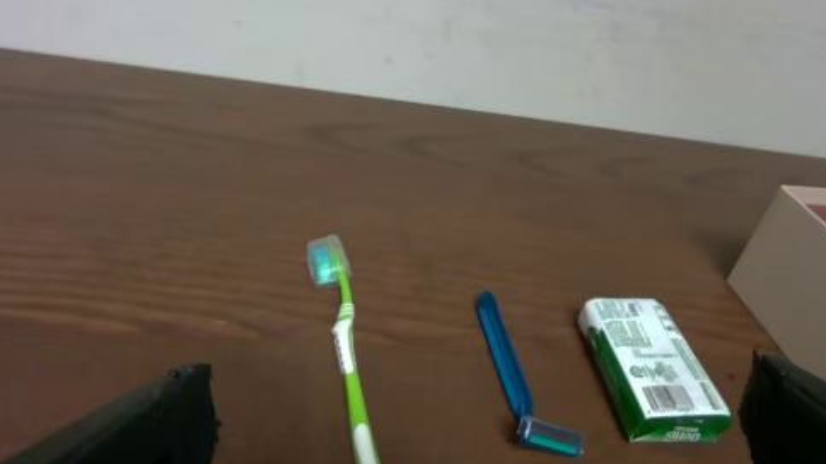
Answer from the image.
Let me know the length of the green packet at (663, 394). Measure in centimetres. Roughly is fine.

9

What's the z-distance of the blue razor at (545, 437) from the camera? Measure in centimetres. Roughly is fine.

27

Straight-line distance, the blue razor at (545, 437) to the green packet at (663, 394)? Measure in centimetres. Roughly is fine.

7

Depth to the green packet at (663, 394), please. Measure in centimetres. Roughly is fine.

29

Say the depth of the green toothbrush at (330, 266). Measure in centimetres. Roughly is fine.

35

